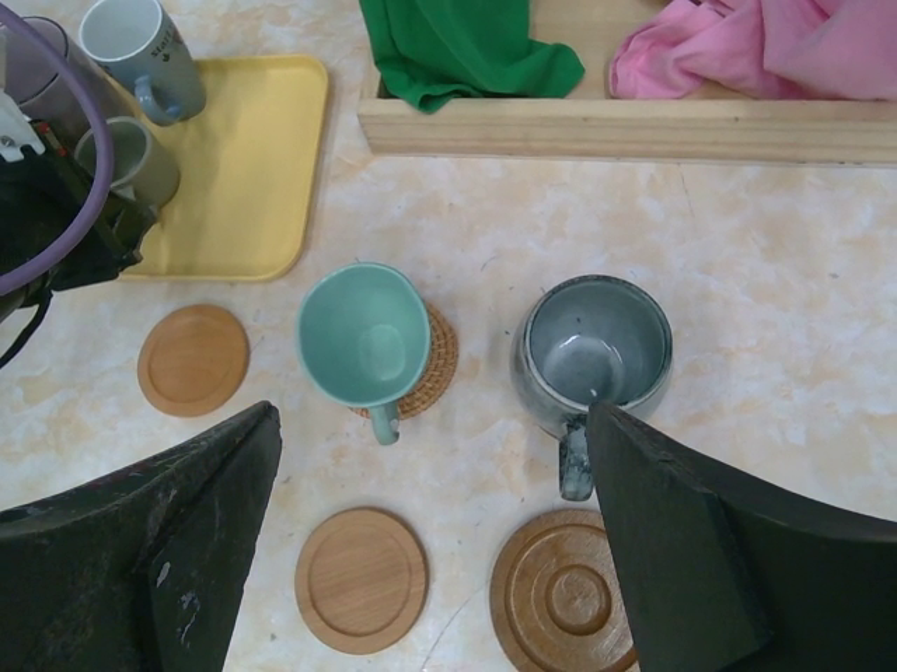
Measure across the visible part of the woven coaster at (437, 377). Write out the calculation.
True size: about 7.1 cm
Edges: (419, 414), (445, 321)
Size in pixels = sqrt((445 - 419)^2 + (414 - 321)^2) = 97 px
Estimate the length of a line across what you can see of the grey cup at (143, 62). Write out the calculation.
True size: about 6.1 cm
Edges: (121, 83), (177, 30)
Size in pixels = sqrt((177 - 121)^2 + (83 - 30)^2) = 77 px
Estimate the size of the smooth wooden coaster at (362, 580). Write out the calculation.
True size: about 9.0 cm
Edges: (306, 622), (417, 539)
Size in pixels = sqrt((417 - 306)^2 + (622 - 539)^2) = 139 px
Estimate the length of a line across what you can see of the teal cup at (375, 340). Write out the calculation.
True size: about 8.5 cm
Edges: (327, 395), (417, 294)
Size in pixels = sqrt((417 - 327)^2 + (395 - 294)^2) = 135 px
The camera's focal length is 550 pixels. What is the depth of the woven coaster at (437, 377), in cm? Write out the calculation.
Distance from the camera = focal length * true size / size in pixels = 550 * 7.1 / 97 = 40.3 cm
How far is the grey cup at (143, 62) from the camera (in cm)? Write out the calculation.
Distance from the camera = focal length * true size / size in pixels = 550 * 6.1 / 77 = 43.6 cm
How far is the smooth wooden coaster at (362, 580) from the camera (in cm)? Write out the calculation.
Distance from the camera = focal length * true size / size in pixels = 550 * 9.0 / 139 = 35.6 cm
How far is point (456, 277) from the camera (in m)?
0.422
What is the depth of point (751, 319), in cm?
38.5
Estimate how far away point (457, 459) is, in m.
0.381
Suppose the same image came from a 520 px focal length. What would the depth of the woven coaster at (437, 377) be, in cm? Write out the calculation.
Distance from the camera = focal length * true size / size in pixels = 520 * 7.1 / 97 = 38.1 cm
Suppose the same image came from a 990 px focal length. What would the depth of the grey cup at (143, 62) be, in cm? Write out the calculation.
Distance from the camera = focal length * true size / size in pixels = 990 * 6.1 / 77 = 78.4 cm
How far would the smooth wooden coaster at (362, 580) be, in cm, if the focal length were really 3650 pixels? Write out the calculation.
Distance from the camera = focal length * true size / size in pixels = 3650 * 9.0 / 139 = 236.3 cm
